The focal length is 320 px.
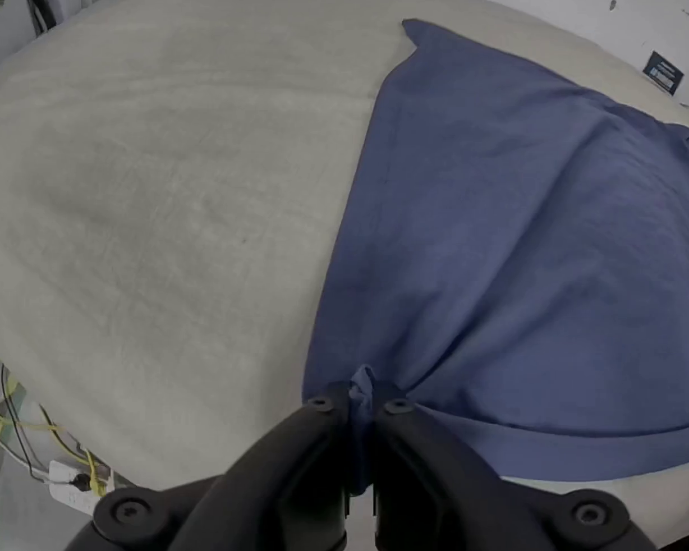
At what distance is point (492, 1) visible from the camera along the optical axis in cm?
67.7

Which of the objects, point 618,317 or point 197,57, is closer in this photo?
point 618,317

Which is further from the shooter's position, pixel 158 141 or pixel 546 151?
pixel 546 151

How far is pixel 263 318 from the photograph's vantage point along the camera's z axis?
0.143 metres

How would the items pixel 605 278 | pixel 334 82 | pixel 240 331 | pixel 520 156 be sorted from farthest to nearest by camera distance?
pixel 334 82 > pixel 520 156 > pixel 605 278 > pixel 240 331

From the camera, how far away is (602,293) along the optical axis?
0.541 feet

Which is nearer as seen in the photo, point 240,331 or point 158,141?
point 240,331

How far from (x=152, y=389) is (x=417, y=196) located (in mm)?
175

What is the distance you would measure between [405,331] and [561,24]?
117.8 centimetres

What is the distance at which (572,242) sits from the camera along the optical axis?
17.9cm

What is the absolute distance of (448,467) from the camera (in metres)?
0.064

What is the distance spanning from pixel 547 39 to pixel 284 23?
1.826ft

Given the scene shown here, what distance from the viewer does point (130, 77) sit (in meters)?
0.233

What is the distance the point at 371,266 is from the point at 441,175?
3.29 inches

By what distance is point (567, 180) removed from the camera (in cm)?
20.5

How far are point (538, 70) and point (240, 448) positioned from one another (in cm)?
50.1

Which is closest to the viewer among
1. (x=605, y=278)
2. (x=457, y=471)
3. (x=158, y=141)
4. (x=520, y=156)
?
(x=457, y=471)

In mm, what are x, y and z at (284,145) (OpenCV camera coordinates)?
(-40, -85, 195)

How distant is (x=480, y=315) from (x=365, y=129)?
0.148m

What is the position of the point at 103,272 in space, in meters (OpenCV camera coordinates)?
(-0.131, 0.002, 0.142)

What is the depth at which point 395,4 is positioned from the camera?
38.7 cm

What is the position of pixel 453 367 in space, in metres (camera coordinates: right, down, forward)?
(0.051, 0.045, 0.144)

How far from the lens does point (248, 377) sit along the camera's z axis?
0.130m
